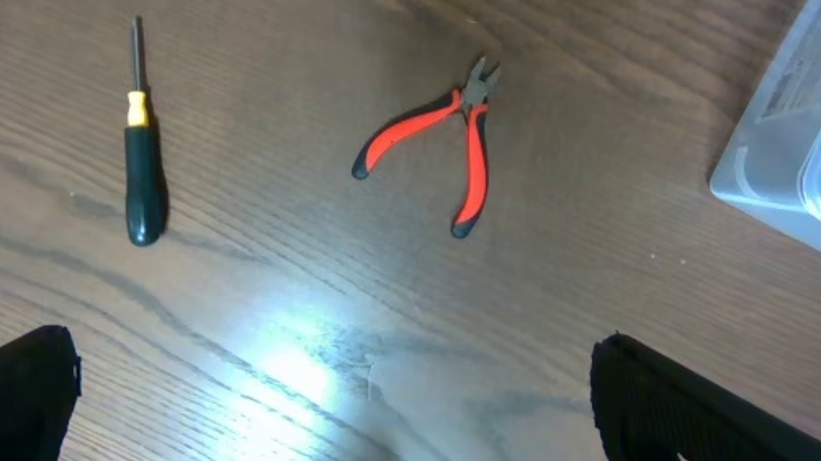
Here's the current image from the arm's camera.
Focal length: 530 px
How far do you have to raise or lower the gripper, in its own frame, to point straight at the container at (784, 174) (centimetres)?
Down by 4 centimeters.
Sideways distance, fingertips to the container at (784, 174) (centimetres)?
Right by 21 centimeters.
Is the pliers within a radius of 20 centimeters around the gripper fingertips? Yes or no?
No.
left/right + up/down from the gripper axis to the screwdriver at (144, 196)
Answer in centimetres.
Left by 12 centimeters; down by 9 centimeters.
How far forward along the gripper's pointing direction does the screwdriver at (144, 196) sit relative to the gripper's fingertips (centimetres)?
22 centimeters.
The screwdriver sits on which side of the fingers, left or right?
Left.
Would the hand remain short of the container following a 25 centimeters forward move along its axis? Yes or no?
No.
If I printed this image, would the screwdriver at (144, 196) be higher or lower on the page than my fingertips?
Higher.
